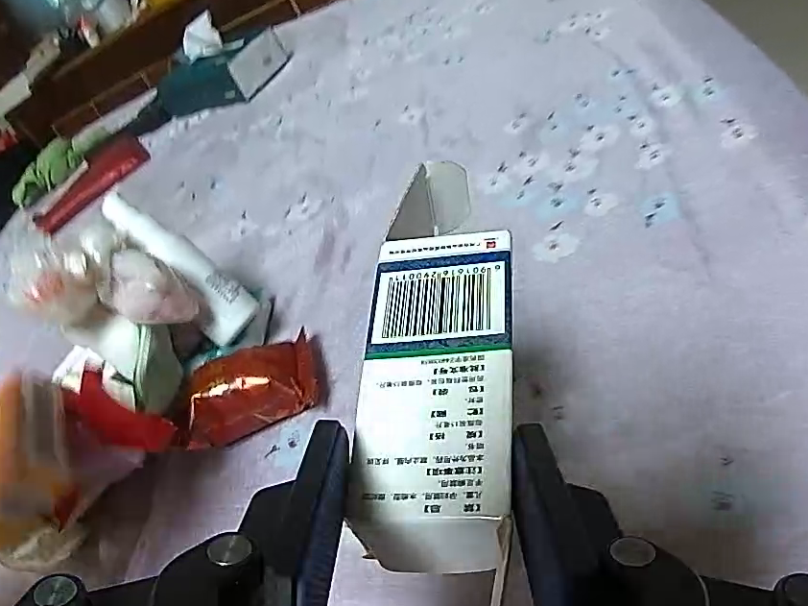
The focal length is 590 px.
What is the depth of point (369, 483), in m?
0.113
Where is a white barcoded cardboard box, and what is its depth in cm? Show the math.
Location: (440, 392)
Opposite edges: (363, 363), (511, 373)
Size in pixels = sqrt((511 - 363)**2 + (373 - 363)**2) = 148 px
Real size ~ 3.3 cm
Distance = focal length * real size / size in pixels = 590 * 3.3 / 148 = 13.2 cm
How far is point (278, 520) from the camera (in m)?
0.087
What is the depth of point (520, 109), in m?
0.371
